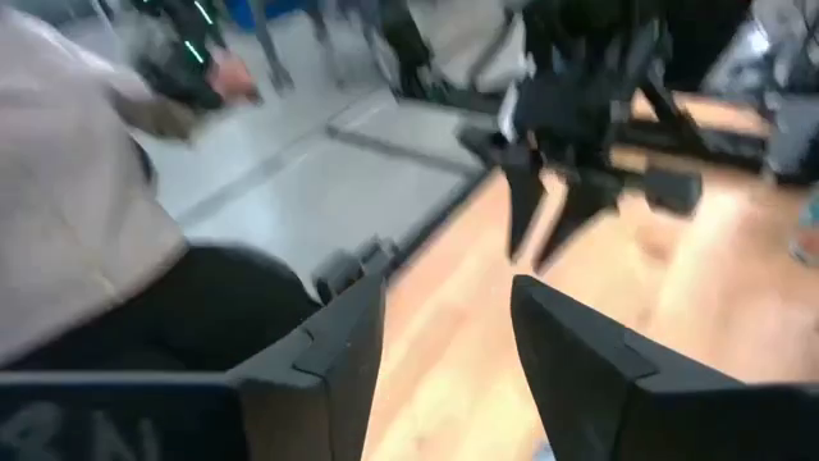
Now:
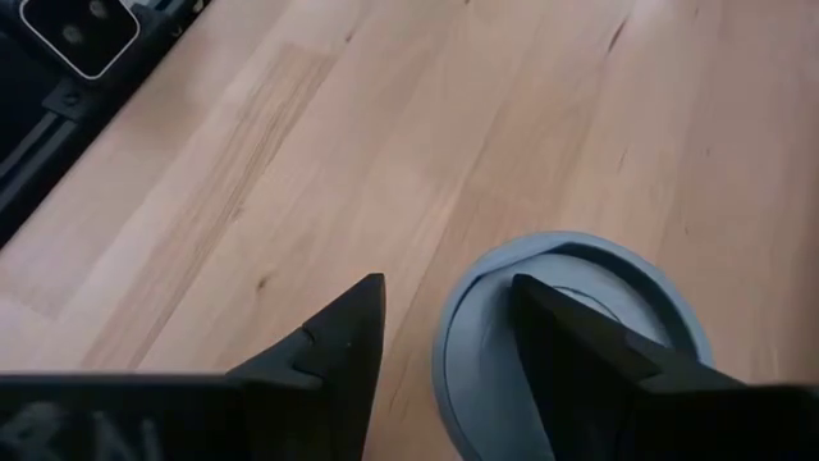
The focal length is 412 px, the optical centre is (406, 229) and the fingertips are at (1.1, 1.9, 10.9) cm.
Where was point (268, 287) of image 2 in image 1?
[424, 444]
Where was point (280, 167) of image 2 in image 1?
[434, 376]
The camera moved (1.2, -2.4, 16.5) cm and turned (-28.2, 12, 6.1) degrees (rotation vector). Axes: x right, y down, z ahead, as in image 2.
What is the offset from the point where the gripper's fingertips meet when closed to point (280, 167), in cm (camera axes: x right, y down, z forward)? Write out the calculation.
In image 1: (434, 376)
Lens distortion: small
With the camera's turn undone = (434, 376) rotated by (28.2, -12, -6.1) degrees = (351, 168)
Shift in x = 351 - 280 = 71 px
Pixels from centre = 351 - 406 = -55 px
Depth = (focal length · move right - pixels from centre · move ahead) / shift = (412 · 1.2 - (-55) · 16.5) / 71 = (494.4 - (-907.5)) / 71 = 1401.9 / 71 = 19.7 cm
Right of the camera = (x - centre x) · depth / focal length = (280 - 406) · 19.7 / 412 = -6.0 cm
Down from the camera = (y - centre y) · depth / focal length = (167 - 229) · 19.7 / 412 = -3.0 cm
Offset = (right, down, depth) - fingertips = (-6.0, -3.0, 19.7) - (1.1, 1.9, 10.9) = (-7.1, -4.9, 8.8) cm
Between the fingers? no
